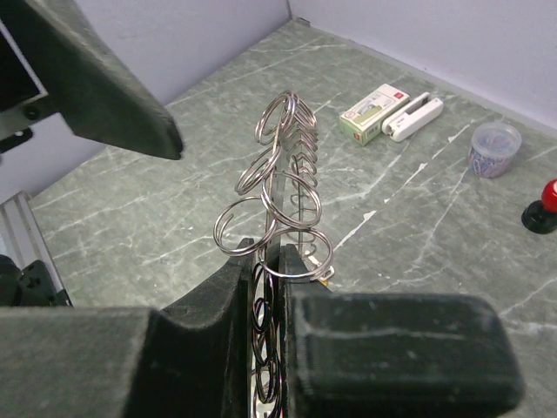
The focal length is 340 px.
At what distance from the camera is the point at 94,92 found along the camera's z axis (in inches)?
4.46

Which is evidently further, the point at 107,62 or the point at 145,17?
the point at 145,17

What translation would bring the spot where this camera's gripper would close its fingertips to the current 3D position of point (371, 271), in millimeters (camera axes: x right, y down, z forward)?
(119, 70, 309)

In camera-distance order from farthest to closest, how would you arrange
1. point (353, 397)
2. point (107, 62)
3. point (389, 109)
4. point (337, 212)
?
point (389, 109) → point (337, 212) → point (107, 62) → point (353, 397)

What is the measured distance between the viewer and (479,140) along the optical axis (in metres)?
0.476

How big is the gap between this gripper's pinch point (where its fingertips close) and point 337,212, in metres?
0.377

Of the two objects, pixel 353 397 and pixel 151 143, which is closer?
pixel 353 397

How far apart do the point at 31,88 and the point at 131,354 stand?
0.550 feet

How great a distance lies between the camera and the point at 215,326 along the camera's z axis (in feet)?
0.188

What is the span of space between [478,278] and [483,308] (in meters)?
0.457

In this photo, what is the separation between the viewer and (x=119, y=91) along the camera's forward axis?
0.343 feet

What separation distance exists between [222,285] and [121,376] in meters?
0.063

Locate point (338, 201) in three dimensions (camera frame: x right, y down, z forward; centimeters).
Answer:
(8.3, -0.8, 52.6)

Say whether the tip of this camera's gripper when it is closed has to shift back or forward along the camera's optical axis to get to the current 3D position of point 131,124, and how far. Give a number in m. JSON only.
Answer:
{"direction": "back", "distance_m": 0.037}

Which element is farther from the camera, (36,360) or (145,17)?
(145,17)

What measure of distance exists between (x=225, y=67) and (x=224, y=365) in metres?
0.802

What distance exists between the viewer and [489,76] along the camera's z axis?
561 mm

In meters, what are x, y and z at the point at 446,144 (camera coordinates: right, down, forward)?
(0.258, -0.100, 0.544)

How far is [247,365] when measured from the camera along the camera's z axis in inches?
4.04

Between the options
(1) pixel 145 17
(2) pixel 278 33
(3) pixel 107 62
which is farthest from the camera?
(2) pixel 278 33

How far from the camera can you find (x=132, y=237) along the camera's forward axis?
57.0cm

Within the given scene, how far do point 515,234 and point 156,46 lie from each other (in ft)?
2.325

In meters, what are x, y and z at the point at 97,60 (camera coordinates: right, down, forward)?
(-0.057, -0.044, 0.103)

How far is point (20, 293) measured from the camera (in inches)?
18.29

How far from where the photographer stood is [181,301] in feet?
0.276

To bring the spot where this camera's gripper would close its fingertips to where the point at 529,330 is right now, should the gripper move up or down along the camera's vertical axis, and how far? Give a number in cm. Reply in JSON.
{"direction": "down", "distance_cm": 12.4}

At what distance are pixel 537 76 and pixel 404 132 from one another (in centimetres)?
20.3
